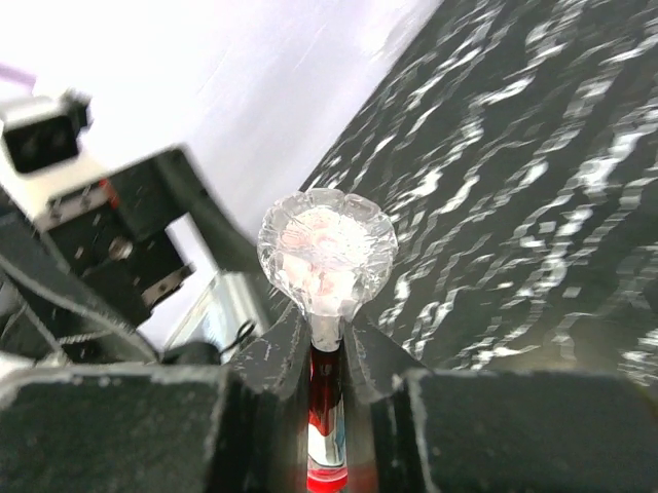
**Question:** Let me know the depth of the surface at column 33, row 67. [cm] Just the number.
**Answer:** 51.6

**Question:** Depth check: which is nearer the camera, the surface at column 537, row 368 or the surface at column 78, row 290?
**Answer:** surface at column 78, row 290

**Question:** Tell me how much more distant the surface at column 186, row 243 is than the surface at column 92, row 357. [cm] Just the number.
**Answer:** 51.0

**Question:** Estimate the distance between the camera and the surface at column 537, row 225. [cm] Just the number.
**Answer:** 39.1

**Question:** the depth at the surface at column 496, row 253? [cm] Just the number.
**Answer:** 41.1

